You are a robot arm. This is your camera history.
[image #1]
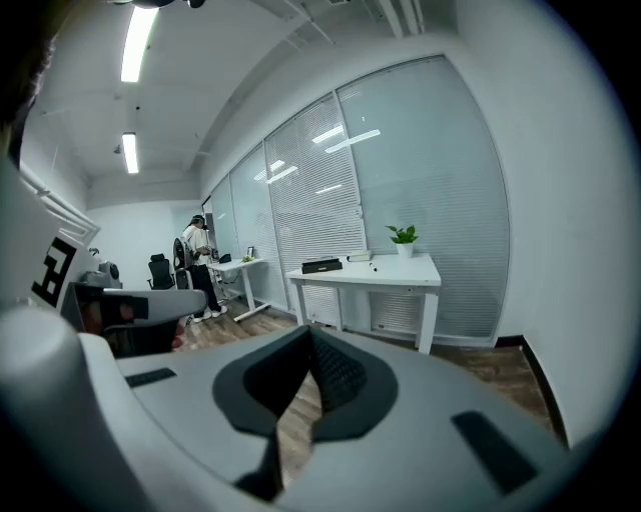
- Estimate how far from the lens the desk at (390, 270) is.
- The camera is separated from the desk at (390, 270) by 68 cm.
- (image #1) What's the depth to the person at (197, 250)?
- In camera coordinates, the person at (197, 250) has a depth of 175 cm.
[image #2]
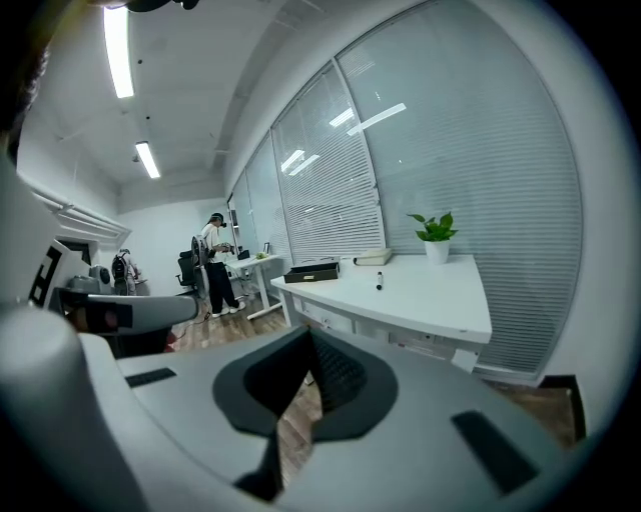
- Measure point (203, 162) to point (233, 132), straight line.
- The distance from point (203, 162) to point (233, 132) is 132 cm.
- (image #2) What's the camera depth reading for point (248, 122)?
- The camera is separated from point (248, 122) by 193 cm.
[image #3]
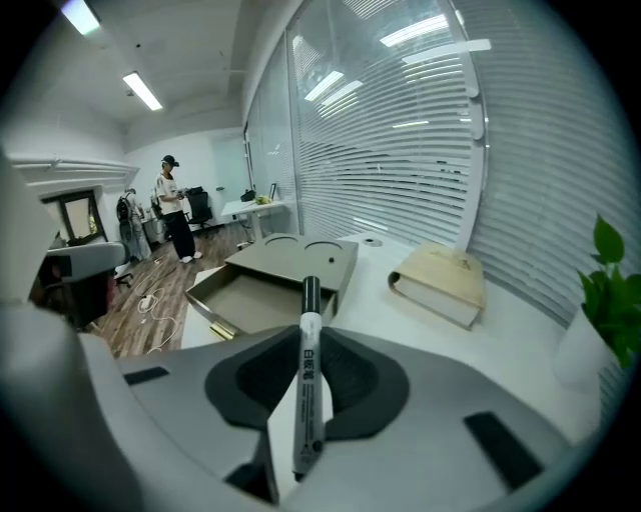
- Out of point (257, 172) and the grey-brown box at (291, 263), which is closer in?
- Between point (257, 172) and the grey-brown box at (291, 263), the lens is nearest to the grey-brown box at (291, 263).
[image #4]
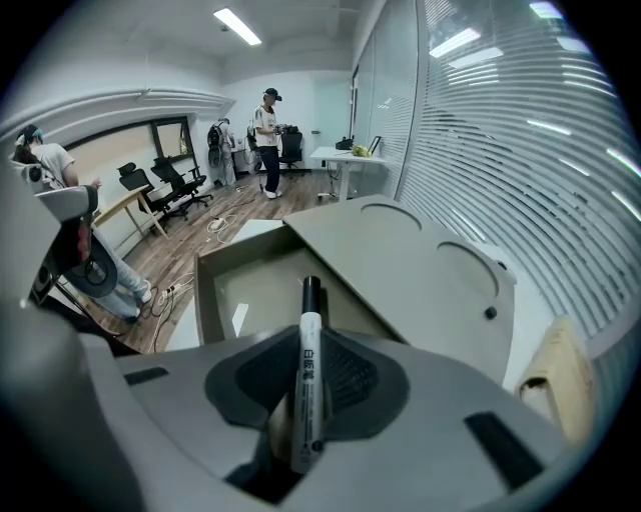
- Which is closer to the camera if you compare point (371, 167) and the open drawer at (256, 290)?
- Of the open drawer at (256, 290) and point (371, 167), the one nearer the lens is the open drawer at (256, 290).
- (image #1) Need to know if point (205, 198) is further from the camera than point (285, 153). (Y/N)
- Y
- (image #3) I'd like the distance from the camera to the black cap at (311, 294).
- The scene depth at the black cap at (311, 294) is 13 cm.
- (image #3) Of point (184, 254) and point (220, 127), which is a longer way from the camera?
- Of point (184, 254) and point (220, 127), the camera is farther from point (220, 127).
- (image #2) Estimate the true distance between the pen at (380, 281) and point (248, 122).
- The segment joining the pen at (380, 281) and point (248, 122) has a length of 303 cm.
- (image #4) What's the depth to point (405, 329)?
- Seen from the camera, point (405, 329) lies at a depth of 8 cm.
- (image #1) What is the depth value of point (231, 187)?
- From where the picture was taken, point (231, 187) is about 238 cm away.
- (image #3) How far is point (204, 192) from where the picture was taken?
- Point (204, 192) has a depth from the camera of 296 cm.
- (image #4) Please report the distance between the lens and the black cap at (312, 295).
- Measured from the camera, the black cap at (312, 295) is 12 cm away.
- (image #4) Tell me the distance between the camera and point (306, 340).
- Relative to the camera, point (306, 340) sits at a depth of 10 cm.
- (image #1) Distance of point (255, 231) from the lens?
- The scene depth at point (255, 231) is 212 cm.
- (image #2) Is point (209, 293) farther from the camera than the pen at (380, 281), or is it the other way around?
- Checking point (209, 293) against the pen at (380, 281), the farther from the camera turns out to be point (209, 293).
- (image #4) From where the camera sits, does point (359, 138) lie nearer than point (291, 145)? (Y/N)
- Y
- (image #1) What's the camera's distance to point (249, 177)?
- The camera is separated from point (249, 177) by 201 cm.
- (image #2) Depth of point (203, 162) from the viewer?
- Point (203, 162) has a depth from the camera of 312 cm.
